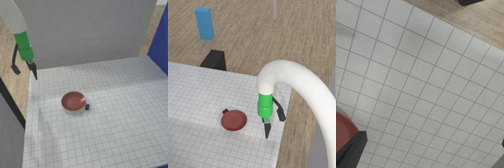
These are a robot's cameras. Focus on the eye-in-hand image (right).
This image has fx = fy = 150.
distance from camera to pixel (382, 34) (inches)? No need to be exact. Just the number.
9
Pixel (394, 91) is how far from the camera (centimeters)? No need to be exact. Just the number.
26
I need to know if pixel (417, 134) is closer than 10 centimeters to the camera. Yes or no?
no
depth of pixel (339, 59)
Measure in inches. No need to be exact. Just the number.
9
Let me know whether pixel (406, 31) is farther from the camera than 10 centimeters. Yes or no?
yes
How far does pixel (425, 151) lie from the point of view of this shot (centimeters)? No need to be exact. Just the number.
32
